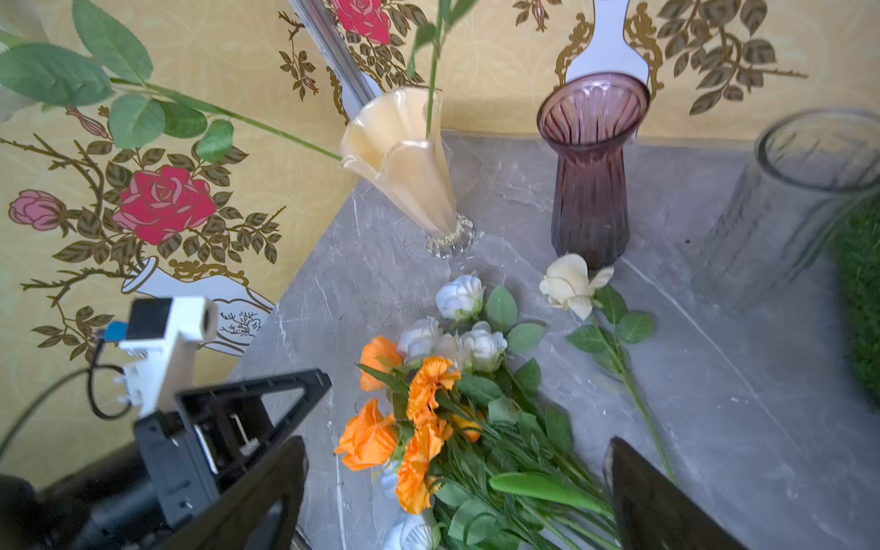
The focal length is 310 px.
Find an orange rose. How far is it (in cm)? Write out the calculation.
Position in the image: (368, 440)
Edges: (345, 464), (392, 416)
Apparent size = sqrt((392 - 345)^2 + (464 - 416)^2) = 67 px
True size: about 6.5 cm
Distance = focal length * true size / apparent size = 310 * 6.5 / 67 = 30.1 cm
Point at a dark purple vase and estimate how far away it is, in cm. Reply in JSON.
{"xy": [591, 115], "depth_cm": 32.3}
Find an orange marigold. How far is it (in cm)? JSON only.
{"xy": [432, 376], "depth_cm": 32.3}
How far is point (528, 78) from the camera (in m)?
0.552
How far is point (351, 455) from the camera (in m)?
0.317
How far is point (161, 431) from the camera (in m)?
0.179
